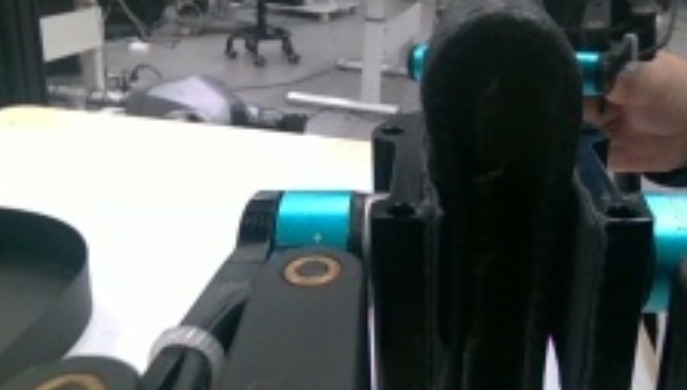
Query: What's the z-distance of the folded leather at (498, 176) from the camera? Roughly is fine.
Result: 81 millimetres
Query: Estimate the distance that separates point (154, 271) and the folded leather at (498, 176). Roughly is fine.
Result: 345 millimetres
Query: Tell which is farther away: point (341, 102) or point (216, 179).
Result: point (341, 102)
